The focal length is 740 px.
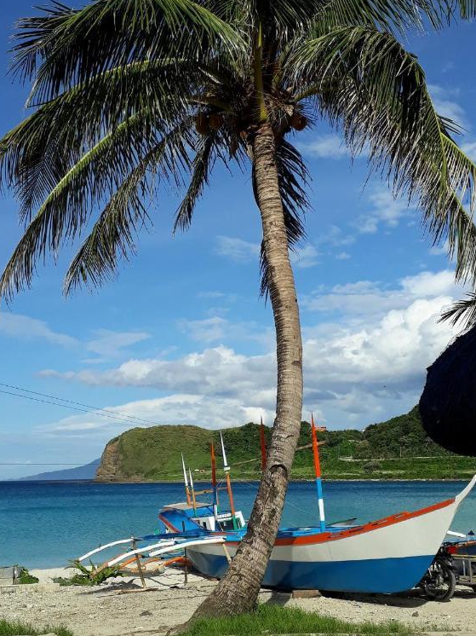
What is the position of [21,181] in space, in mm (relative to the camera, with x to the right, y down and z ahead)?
(-3067, -1938, 10459)

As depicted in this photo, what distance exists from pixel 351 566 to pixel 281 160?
645 centimetres

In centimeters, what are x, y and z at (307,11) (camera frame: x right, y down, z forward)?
(97, -425, 1025)

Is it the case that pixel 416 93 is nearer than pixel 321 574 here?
Yes

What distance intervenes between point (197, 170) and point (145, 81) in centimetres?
361

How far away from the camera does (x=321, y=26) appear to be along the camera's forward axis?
32.3 feet

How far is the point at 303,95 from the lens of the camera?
10.3 meters

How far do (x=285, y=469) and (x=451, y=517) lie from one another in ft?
10.9

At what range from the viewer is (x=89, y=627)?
1010 cm

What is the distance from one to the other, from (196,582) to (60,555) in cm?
1430

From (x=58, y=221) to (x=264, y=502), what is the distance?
4.69 meters

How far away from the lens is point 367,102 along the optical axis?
9623 millimetres

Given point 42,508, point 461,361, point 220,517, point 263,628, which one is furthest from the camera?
point 42,508

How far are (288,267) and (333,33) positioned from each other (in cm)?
292

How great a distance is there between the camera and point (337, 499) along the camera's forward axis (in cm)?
6311

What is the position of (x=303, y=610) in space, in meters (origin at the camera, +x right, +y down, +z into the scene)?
(0.87, 3.88, 10.01)

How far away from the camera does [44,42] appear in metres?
8.53

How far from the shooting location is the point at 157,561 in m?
19.6

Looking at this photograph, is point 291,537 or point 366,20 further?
point 291,537

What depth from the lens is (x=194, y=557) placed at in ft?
55.6

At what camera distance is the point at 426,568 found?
1119 cm

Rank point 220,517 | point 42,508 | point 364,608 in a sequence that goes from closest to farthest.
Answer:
point 364,608 < point 220,517 < point 42,508

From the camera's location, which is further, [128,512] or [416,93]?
[128,512]
